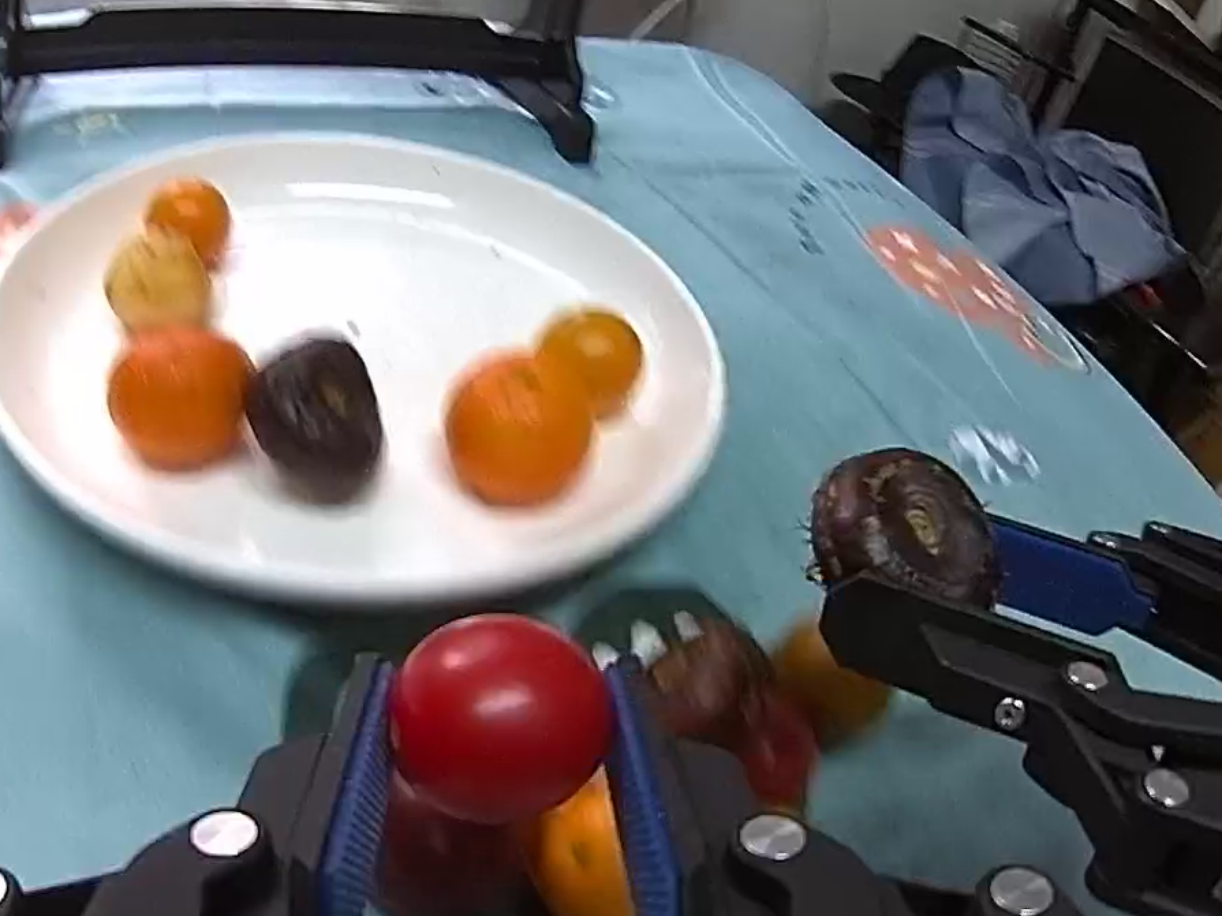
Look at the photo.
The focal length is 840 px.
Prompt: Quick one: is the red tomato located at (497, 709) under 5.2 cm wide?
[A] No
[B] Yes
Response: [B]

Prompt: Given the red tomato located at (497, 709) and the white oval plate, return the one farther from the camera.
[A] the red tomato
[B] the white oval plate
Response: [B]

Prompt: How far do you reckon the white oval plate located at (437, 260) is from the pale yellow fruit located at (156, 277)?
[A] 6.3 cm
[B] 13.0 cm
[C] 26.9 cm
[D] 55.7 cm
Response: [B]

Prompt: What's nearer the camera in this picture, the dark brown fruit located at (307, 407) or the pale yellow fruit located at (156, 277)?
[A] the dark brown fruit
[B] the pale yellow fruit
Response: [A]

